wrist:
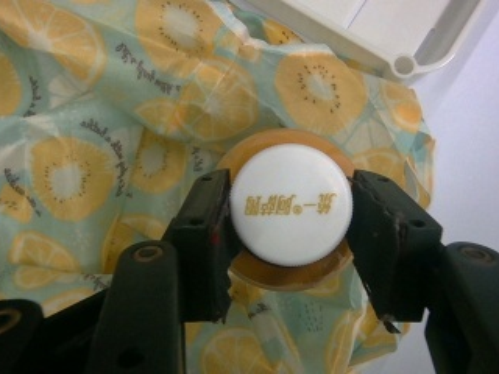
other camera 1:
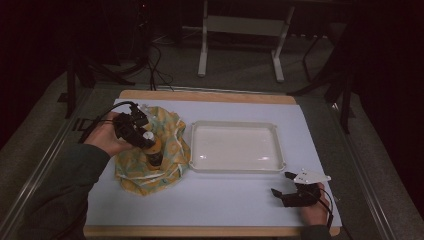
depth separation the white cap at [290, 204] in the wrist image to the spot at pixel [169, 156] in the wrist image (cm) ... 14.0
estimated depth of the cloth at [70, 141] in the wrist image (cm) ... 18.0
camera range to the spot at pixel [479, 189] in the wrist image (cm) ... 23.9
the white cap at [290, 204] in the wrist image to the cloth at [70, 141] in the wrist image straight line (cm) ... 14.1
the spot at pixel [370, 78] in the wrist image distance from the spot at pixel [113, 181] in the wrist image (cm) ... 15.5
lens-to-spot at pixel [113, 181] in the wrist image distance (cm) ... 20.0
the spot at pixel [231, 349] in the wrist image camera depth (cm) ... 16.1
